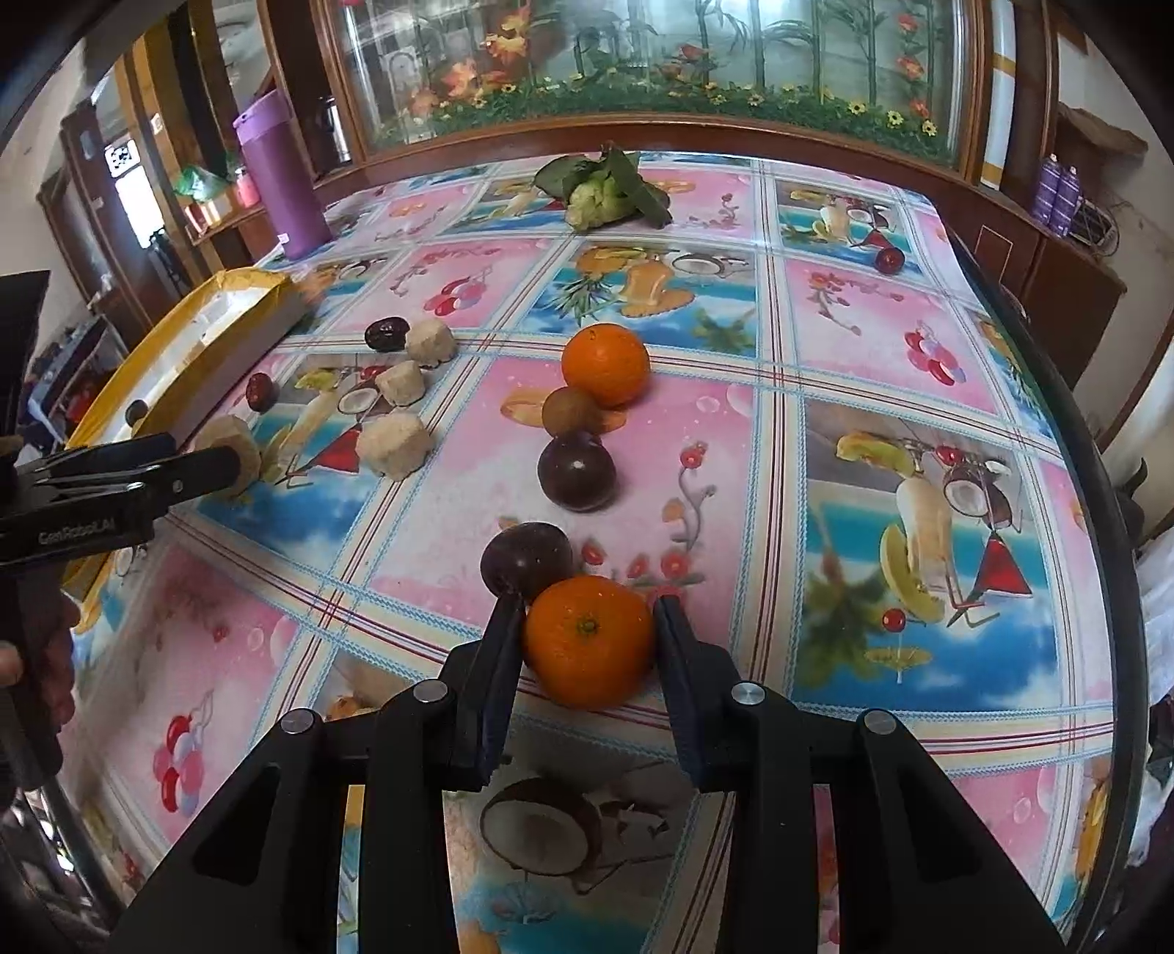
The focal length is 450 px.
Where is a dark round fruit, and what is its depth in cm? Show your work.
Location: (526, 560)
Edge pixels: (485, 586), (565, 535)
Size in the image = sqrt((565 - 485)**2 + (586 - 535)**2) = 95 px
Actual size ~ 2.8 cm
Depth = focal length * actual size / size in the image = 450 * 2.8 / 95 = 13.3 cm
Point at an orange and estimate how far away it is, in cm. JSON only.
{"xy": [590, 641], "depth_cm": 10.0}
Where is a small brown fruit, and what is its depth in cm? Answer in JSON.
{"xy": [569, 410], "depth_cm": 16.1}
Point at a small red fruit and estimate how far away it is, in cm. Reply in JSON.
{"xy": [890, 257], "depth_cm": 23.5}
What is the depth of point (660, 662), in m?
0.105
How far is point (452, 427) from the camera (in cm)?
18.8
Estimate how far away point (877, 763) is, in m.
0.053
